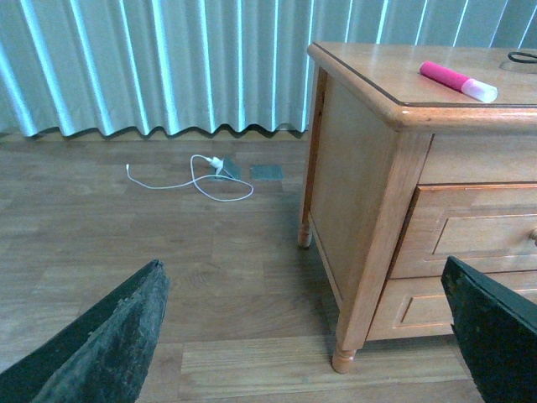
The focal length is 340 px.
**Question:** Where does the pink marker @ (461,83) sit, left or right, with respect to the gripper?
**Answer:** Right

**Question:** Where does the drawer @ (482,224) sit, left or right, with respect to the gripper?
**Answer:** Right

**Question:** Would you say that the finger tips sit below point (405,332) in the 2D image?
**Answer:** No

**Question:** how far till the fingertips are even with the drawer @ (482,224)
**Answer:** 27.7 centimetres

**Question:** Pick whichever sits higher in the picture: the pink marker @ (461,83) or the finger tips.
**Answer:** The pink marker @ (461,83)

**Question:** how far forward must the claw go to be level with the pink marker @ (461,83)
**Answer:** 29.5 centimetres

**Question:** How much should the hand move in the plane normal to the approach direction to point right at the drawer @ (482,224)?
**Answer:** 26.5 centimetres to the right; 16.6 centimetres down

